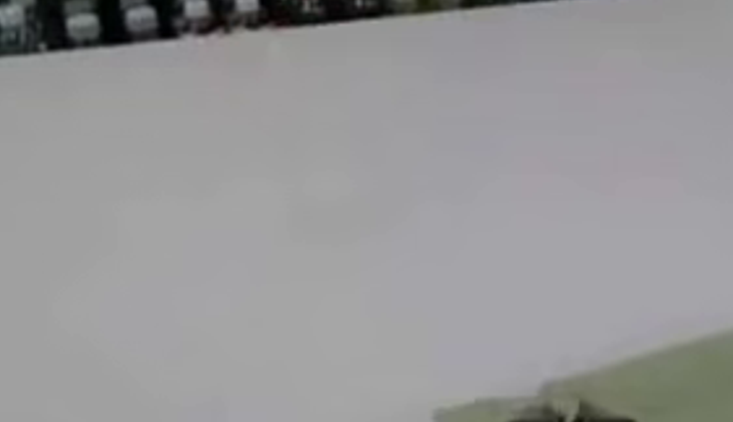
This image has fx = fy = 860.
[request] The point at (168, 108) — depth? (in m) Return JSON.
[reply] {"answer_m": 0.463}
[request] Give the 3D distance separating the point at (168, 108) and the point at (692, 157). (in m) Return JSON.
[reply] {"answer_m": 0.267}
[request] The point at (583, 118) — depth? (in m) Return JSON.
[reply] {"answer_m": 0.435}
